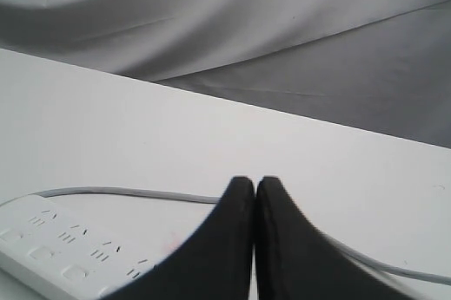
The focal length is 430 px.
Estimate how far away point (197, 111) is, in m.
0.738
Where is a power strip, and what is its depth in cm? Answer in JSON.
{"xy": [71, 261], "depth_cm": 35.7}
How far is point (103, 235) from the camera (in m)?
0.390
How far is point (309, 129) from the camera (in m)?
0.697
